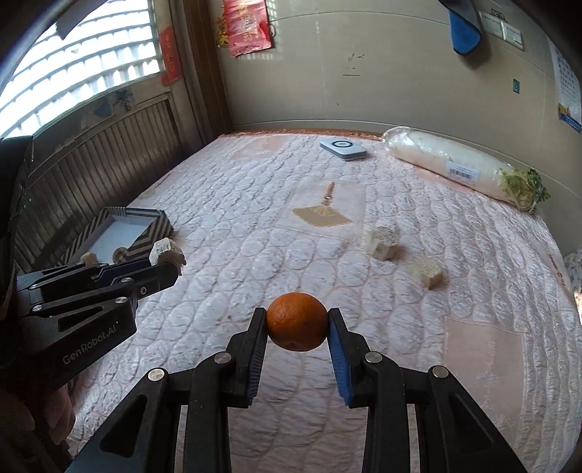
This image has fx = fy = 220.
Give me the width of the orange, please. To fit around the orange, the fingers should spread 3.1 centimeters.
